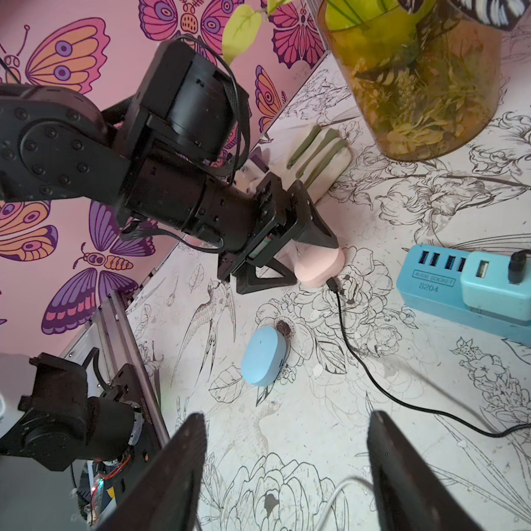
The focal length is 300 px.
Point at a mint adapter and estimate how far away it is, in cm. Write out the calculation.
Pixel: (499, 290)
Opposite edges: (494, 316), (506, 255)
Size in pixels = √((506 - 494)² + (316 - 255)²) = 62 px
Actual size ≈ 4.1 cm
Depth = focal length · actual size / size in pixels = 300 · 4.1 / 62 = 19.8 cm
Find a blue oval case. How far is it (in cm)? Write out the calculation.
Pixel: (264, 356)
Opposite edges: (246, 349), (284, 364)
Size in pixels = √((284 - 246)² + (364 - 349)²) = 41 px
Actual size ≈ 4.4 cm
Depth = focal length · actual size / size in pixels = 300 · 4.4 / 41 = 32.2 cm
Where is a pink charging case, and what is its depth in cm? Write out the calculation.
Pixel: (317, 270)
Opposite edges: (292, 264), (342, 269)
Size in pixels = √((342 - 292)² + (269 - 264)²) = 50 px
Actual size ≈ 5.7 cm
Depth = focal length · actual size / size in pixels = 300 · 5.7 / 50 = 34.2 cm
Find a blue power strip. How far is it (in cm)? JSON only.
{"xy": [431, 284], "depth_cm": 25.2}
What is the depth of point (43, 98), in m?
0.18
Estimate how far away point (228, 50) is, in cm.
24.2
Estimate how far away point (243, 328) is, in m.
0.38
